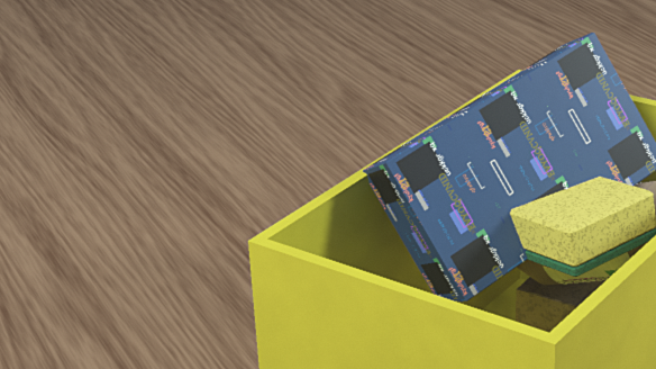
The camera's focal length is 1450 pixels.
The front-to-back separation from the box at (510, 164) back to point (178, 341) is 16.2cm.
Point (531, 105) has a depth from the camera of 90.3cm.
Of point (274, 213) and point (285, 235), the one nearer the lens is point (285, 235).
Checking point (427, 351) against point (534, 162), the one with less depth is point (427, 351).
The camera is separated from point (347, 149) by 133.2cm.
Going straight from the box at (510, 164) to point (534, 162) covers 1.7cm.
